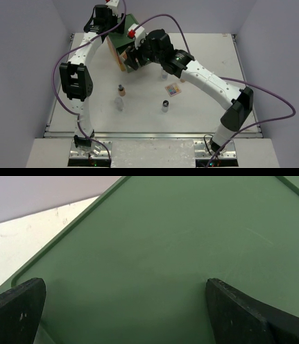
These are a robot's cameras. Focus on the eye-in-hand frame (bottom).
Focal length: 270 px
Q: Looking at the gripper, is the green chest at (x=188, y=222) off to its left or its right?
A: Right
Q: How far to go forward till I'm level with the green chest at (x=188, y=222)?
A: 1.2 in
